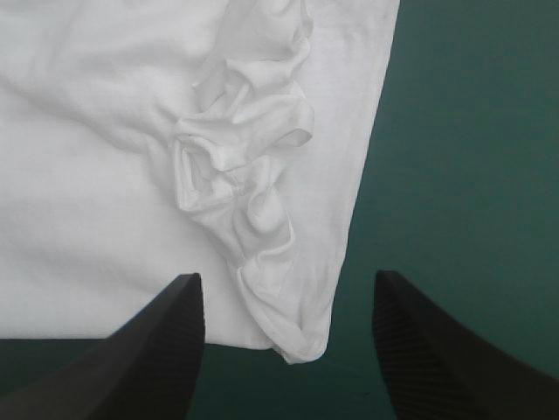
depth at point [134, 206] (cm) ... 28.4
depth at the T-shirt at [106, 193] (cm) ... 28.4
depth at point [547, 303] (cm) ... 28.2
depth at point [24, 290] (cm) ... 28.7
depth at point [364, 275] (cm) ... 28.4
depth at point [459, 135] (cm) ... 27.9
